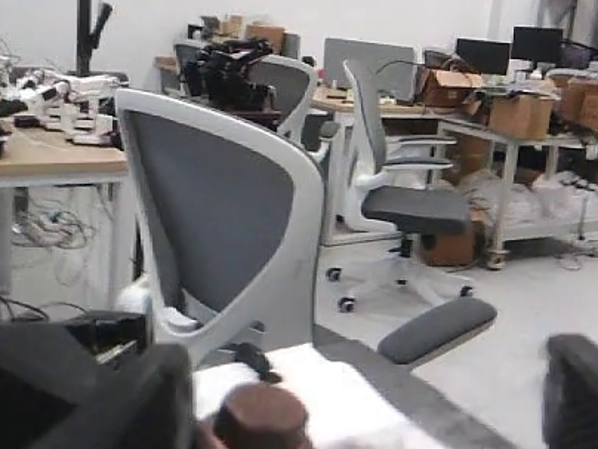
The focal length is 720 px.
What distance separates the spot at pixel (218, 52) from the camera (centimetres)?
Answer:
Approx. 212.6 cm.
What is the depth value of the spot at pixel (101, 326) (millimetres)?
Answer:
Approx. 213 mm.
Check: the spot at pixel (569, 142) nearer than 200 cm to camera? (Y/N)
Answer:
N.
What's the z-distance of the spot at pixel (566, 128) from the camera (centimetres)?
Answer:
Approx. 360.5 cm.
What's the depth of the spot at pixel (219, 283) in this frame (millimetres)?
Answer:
Approx. 1229 mm.
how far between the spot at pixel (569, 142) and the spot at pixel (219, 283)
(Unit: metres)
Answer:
Approx. 2.706 m.
